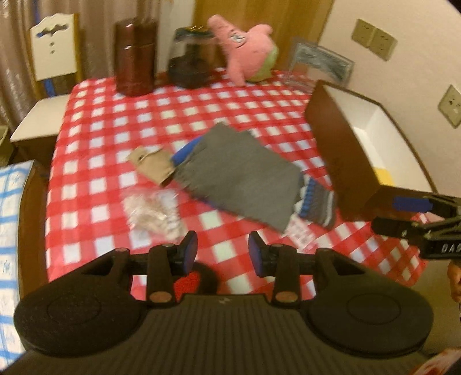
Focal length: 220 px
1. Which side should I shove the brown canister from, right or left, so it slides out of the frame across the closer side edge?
right
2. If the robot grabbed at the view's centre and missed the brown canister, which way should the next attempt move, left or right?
left
